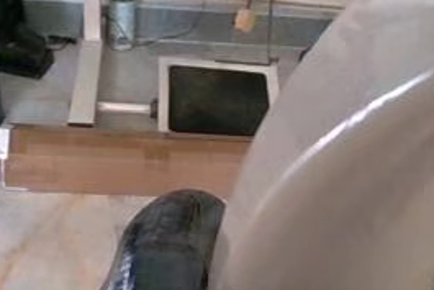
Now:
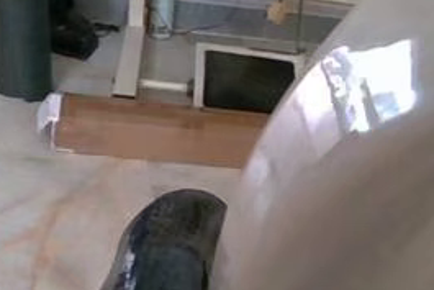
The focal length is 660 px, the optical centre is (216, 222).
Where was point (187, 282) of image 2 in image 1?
on the gripper
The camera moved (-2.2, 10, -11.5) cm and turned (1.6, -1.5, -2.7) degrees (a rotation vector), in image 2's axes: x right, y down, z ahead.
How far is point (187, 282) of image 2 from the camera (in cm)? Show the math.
Same point in image 1: it moves with the camera, so can't triangulate
Depth by eye ≈ 6.9 cm
